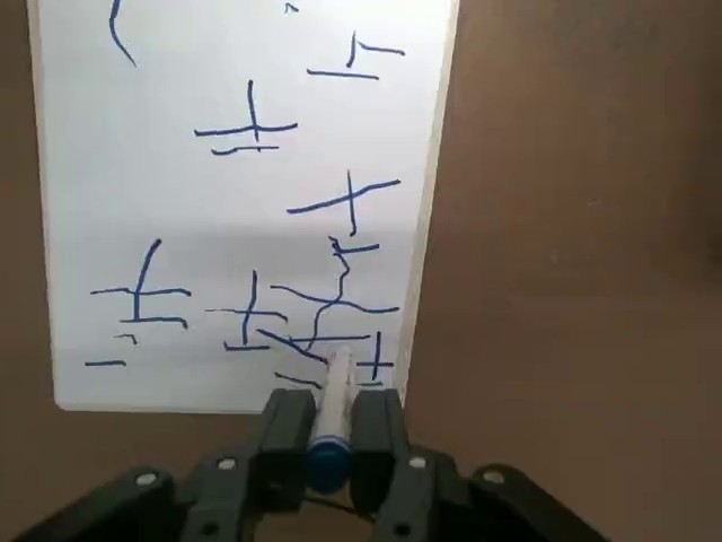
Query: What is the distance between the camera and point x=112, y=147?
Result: 239 millimeters
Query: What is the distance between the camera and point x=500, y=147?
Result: 271 millimeters
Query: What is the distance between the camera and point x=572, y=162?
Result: 281 millimeters
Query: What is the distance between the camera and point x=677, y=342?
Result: 328 millimeters
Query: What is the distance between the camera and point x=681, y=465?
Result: 360 millimeters
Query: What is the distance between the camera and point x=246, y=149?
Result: 249 millimeters
